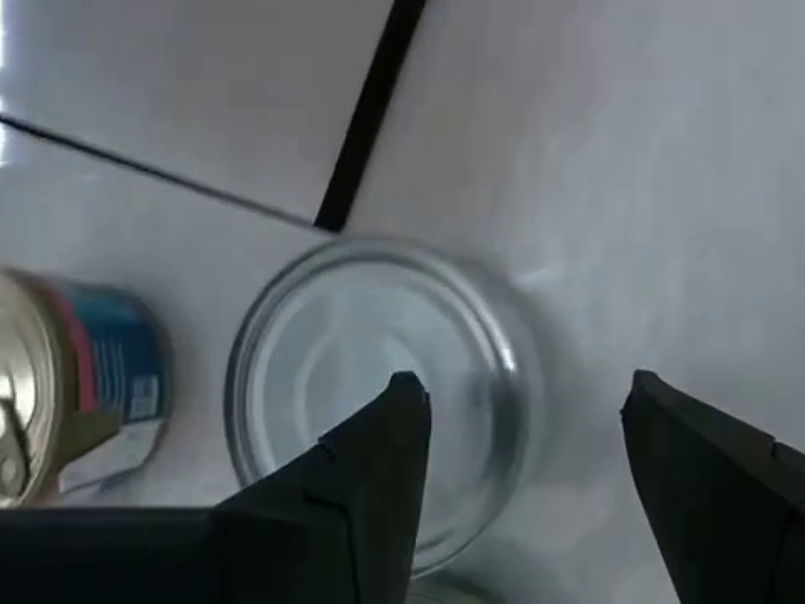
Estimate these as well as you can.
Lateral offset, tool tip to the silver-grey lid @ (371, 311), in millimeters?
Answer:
Left 38 millimeters.
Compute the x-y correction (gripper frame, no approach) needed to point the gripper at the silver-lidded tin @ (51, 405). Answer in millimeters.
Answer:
Left 131 millimeters and down 23 millimeters.
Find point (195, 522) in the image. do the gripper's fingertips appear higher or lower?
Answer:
Higher.
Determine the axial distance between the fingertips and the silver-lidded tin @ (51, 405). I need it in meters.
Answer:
About 0.038 meters.
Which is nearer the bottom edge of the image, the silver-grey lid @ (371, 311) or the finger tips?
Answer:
The finger tips.
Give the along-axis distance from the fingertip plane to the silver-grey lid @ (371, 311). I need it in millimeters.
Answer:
About 42 millimeters.
